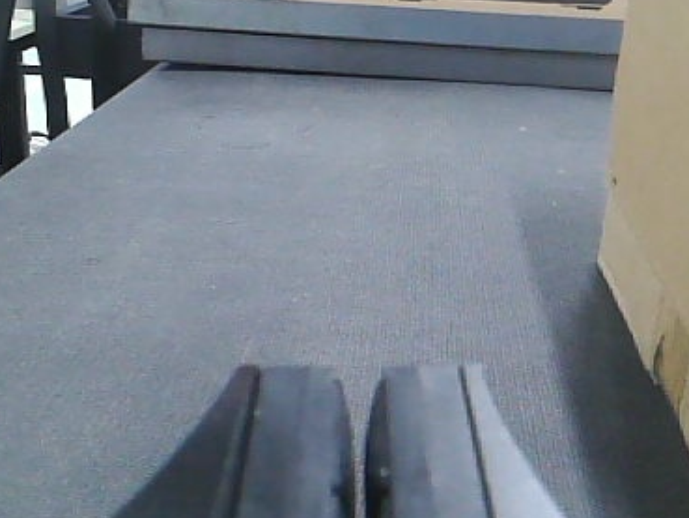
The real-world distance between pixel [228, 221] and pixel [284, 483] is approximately 53.0 cm.
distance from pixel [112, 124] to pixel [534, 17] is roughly 44.4 cm
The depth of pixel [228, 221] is 60.6 cm.
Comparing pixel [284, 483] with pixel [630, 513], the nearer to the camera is pixel [284, 483].
